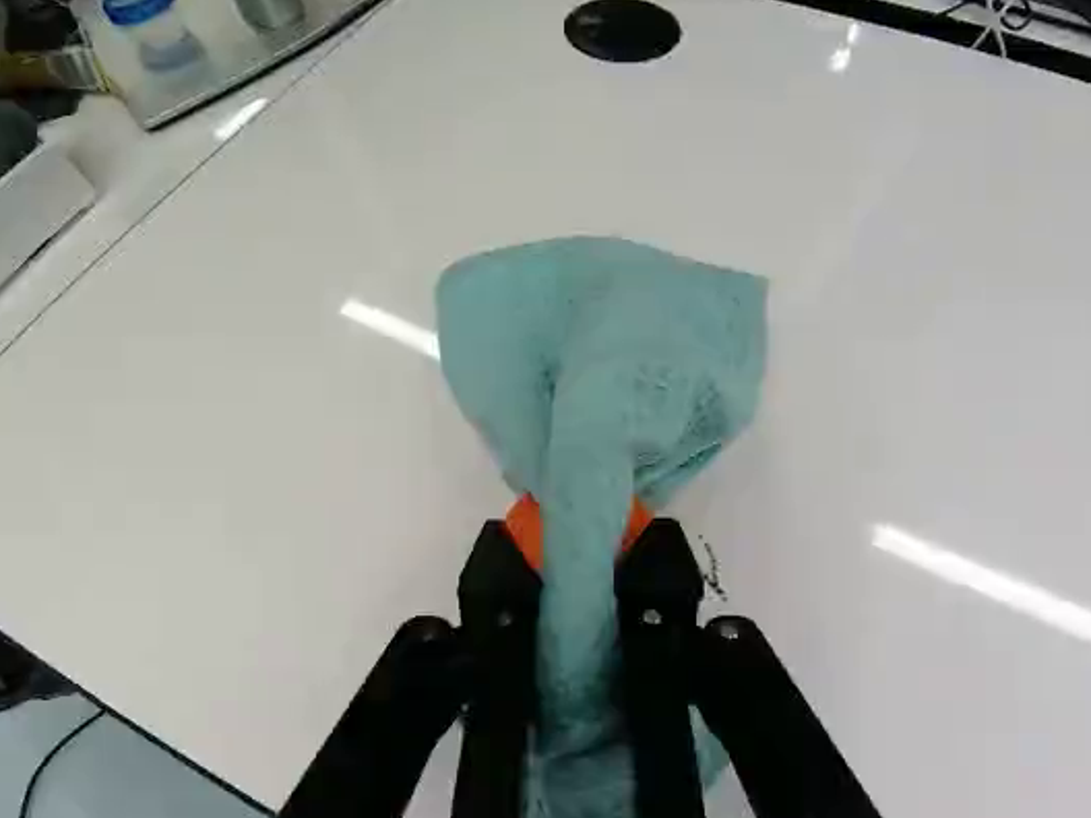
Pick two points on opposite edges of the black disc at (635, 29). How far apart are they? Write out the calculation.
Actual size ≈ 8.8 cm
Opposite edges: (565, 29), (680, 29)
Apparent size = 680 - 565 = 115 px
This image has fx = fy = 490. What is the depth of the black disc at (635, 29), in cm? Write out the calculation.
Distance from the camera = focal length × actual size / apparent size = 490 × 8.8 / 115 = 37.5 cm
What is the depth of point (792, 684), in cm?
10.9
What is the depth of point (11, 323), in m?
0.315
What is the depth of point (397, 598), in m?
0.199
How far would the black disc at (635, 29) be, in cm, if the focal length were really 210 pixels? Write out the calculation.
Distance from the camera = focal length × actual size / apparent size = 210 × 8.8 / 115 = 16.1 cm
